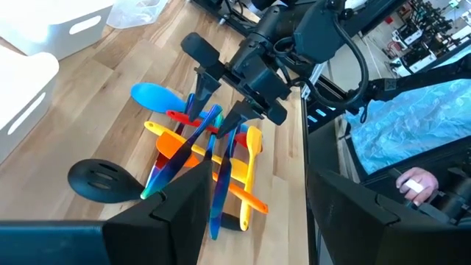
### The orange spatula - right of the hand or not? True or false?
False

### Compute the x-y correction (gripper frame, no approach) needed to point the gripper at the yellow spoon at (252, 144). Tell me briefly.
The gripper should go 1.7 cm right and 10.9 cm down.

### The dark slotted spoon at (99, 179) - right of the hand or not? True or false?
False

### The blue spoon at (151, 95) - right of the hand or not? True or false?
False

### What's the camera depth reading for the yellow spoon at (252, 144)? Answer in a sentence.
The photo places the yellow spoon at (252, 144) at a depth of 43.2 cm.

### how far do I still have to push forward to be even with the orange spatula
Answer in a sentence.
Measured along the approach axis, the fingertips are short of the orange spatula by 24.1 cm.

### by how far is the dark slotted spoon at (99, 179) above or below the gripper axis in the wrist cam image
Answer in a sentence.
For the arm to point straight at the dark slotted spoon at (99, 179), its up/down shift in the gripper's own frame is 10.0 cm down.

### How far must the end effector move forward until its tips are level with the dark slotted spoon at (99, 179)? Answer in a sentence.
The approach-axis offset between the TCP and the dark slotted spoon at (99, 179) is 16.5 cm.

